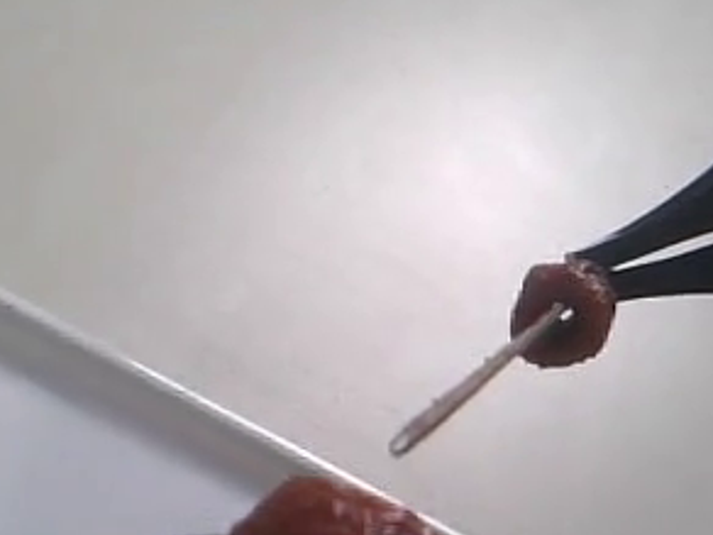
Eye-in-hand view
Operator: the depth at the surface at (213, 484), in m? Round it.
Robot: Its depth is about 0.37 meters.
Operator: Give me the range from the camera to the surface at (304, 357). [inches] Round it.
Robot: I'd say 17 inches.
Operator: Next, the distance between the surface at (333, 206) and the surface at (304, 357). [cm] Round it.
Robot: They're about 8 centimeters apart.
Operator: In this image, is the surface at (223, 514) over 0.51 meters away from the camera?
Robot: no
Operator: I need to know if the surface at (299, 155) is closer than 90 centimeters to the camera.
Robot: yes
